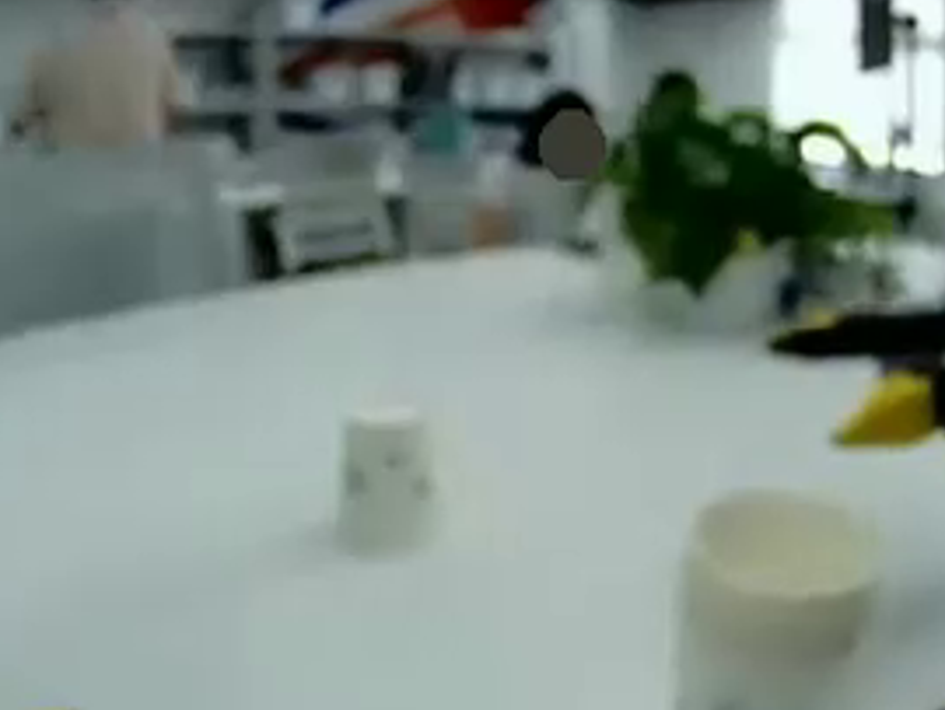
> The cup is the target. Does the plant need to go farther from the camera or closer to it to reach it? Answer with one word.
closer
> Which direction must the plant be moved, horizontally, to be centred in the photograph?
left
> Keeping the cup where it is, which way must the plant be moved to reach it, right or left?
left
